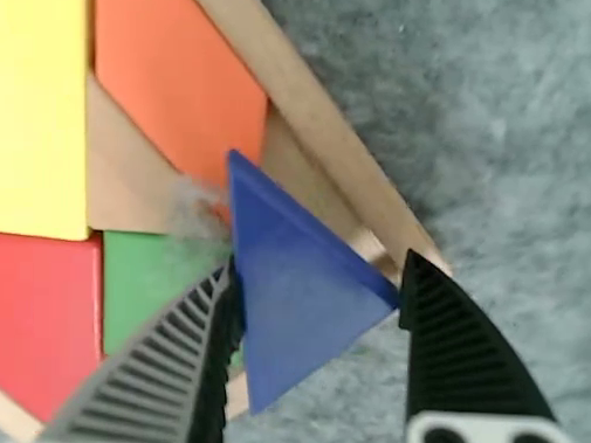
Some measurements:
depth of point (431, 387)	87 mm
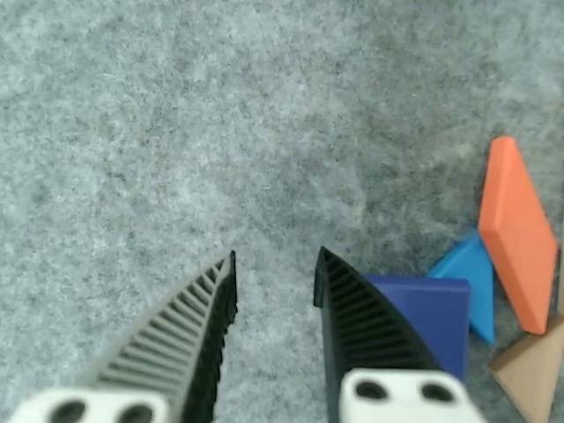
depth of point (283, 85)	150 mm
